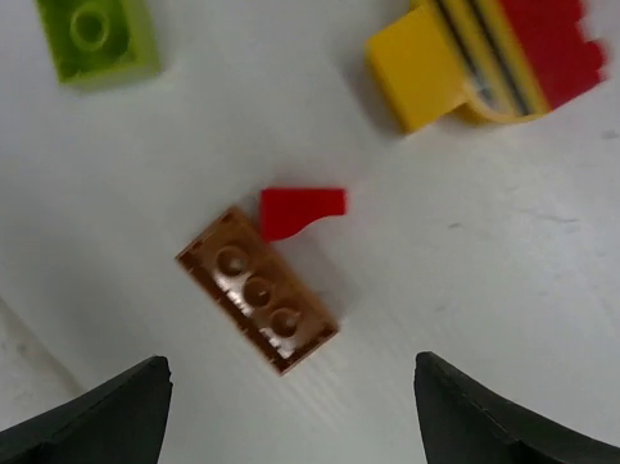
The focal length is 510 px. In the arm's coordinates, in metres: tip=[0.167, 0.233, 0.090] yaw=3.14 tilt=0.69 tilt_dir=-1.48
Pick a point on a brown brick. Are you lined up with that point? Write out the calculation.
Brown brick: at (258, 291)
Going straight down, the gripper lands at: (308, 323)
Offset right in the picture ≈ -0.019 m
Offset up in the picture ≈ 0.012 m
Picture right, in the arm's axes = (cos(yaw), sin(yaw)) = (cos(3.14), sin(3.14)) = (-1.000, 0.002)
Picture up, in the arm's axes = (-sin(yaw), cos(yaw)) = (-0.002, -1.000)
Move = offset right · picture right + offset up · picture up = -0.019 · (-1.000, 0.002) + 0.012 · (-0.002, -1.000) = (0.019, -0.012) m
New position = tip + move = (0.167, 0.233) + (0.019, -0.012) = (0.186, 0.221) m
Distance to move = √(0.019² + (-0.012)²) = 0.022 m
Lined up (within 0.02 m)? 0.022 ≥ 0.02, so no
